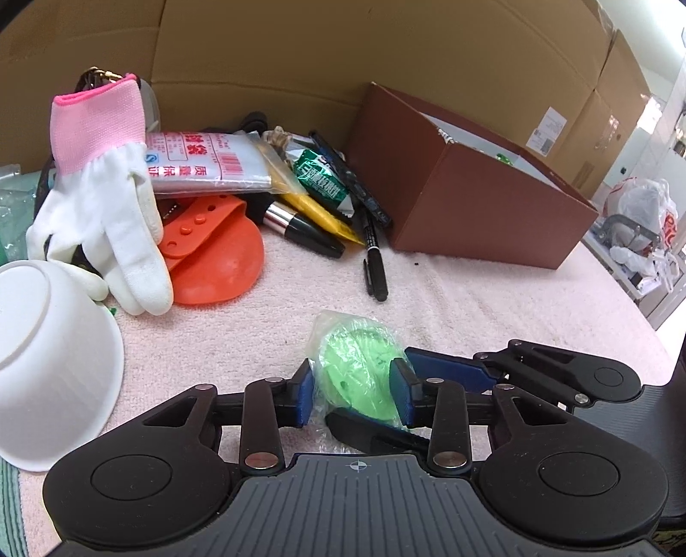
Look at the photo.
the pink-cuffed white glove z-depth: 14 cm
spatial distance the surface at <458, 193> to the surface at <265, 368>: 19 cm
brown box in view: yes
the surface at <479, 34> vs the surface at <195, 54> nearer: the surface at <195, 54>
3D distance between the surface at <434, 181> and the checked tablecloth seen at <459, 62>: no checked tablecloth in this image
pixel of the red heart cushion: no red heart cushion visible
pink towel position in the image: <493, 308>
